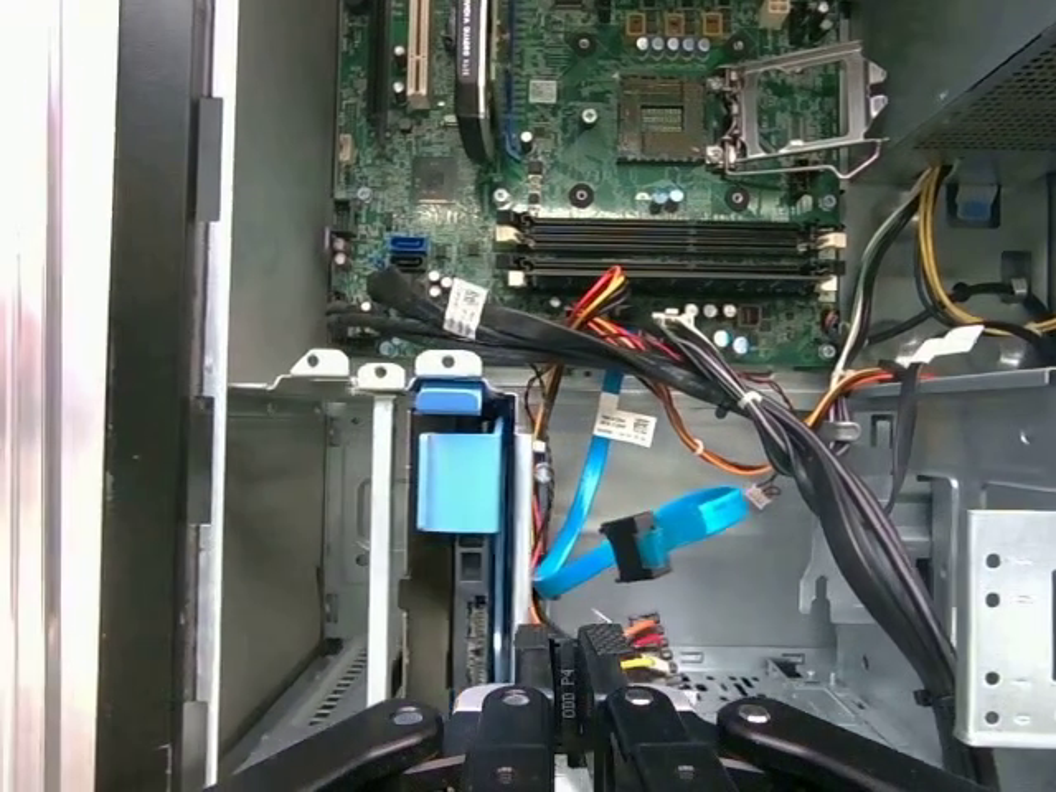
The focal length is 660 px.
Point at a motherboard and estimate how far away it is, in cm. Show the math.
Position in the image: (530, 147)
Endpoints: (336, 170), (839, 185)
Apparent size = sqrt((839 - 336)^2 + (185 - 170)^2) = 503 px
Physical size: about 24.3 cm
Distance from the camera = focal length * physical size / apparent size = 660 * 24.3 / 503 = 31.9 cm
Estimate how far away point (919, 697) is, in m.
0.200
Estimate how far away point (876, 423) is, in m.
0.271
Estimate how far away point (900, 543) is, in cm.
21.9
